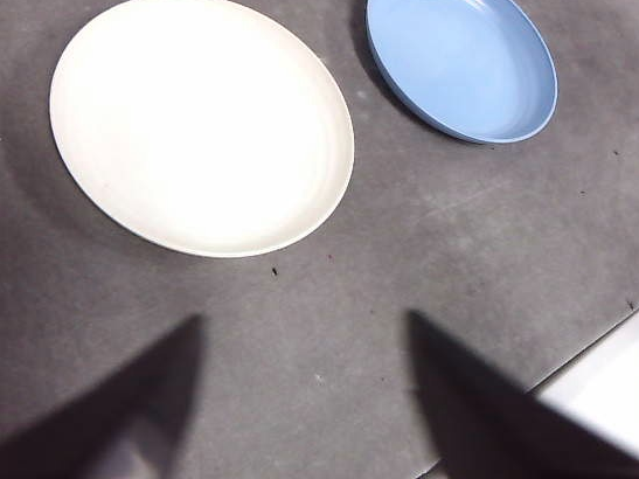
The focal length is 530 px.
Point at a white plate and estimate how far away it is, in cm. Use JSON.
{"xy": [202, 122], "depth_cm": 37.4}
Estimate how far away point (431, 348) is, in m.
0.101
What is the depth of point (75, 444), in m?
0.073
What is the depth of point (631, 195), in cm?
52.0
